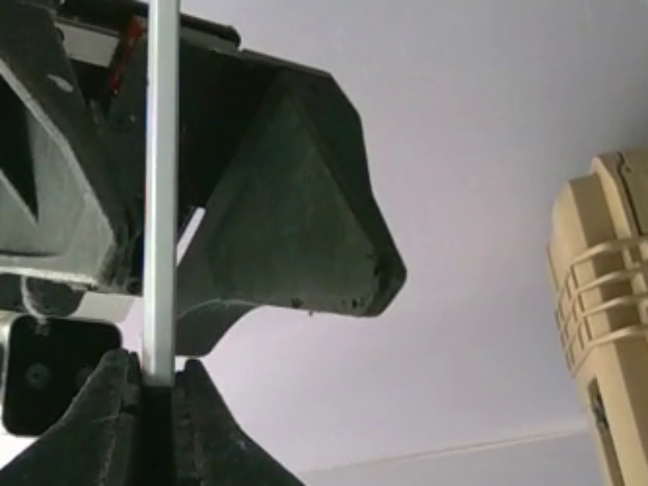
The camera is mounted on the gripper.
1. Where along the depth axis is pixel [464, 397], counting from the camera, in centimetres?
roughly 92.2 cm
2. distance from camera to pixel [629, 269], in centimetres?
roughly 56.8 cm
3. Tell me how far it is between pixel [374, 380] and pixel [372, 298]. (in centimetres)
roughly 75.2 cm
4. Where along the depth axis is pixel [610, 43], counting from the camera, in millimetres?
roughly 704 mm
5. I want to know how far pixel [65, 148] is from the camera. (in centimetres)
roughly 14.9 cm
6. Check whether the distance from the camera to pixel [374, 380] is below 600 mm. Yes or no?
no
